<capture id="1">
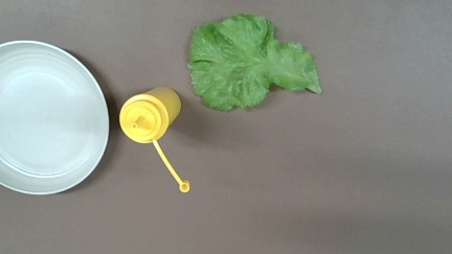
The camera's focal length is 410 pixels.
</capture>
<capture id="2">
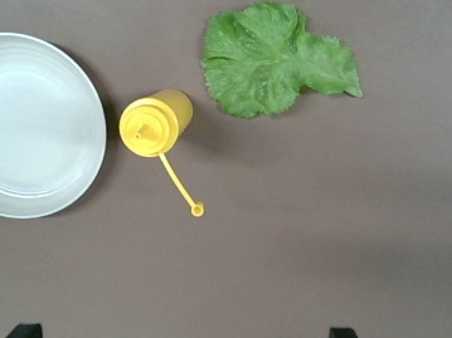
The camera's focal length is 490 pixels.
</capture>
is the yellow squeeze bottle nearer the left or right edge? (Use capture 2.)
Left.
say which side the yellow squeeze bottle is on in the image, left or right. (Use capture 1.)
Left.
